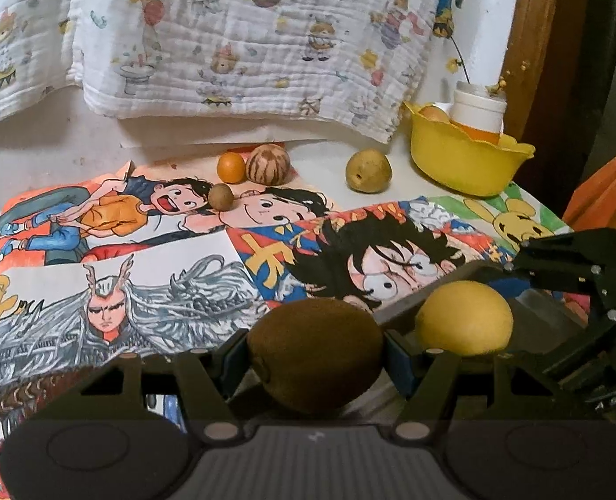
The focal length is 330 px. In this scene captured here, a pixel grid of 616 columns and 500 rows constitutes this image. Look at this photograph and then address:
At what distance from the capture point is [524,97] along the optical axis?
1.438ft

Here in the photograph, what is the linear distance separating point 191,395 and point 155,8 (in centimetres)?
30.6

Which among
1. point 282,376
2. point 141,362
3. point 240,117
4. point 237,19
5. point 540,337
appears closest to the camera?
point 141,362

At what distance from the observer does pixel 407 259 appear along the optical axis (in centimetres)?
29.0

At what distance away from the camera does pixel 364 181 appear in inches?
14.70

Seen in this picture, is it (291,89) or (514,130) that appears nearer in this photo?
(291,89)

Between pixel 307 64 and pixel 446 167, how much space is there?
23.6 centimetres

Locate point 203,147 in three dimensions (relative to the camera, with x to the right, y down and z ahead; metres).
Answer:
(-0.126, -0.124, 0.364)

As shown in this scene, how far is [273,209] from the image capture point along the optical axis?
0.33 metres

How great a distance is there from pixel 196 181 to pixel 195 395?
0.32 metres

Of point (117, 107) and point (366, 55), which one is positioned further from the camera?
point (366, 55)

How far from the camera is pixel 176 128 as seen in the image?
32.0cm

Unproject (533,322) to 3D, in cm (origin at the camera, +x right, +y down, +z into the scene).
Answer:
(20.3, 6.5, 23.7)

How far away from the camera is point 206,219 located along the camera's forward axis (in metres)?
0.30

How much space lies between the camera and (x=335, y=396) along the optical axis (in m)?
0.13

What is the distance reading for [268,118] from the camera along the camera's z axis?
0.37m

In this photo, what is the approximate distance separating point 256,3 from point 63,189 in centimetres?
29.7
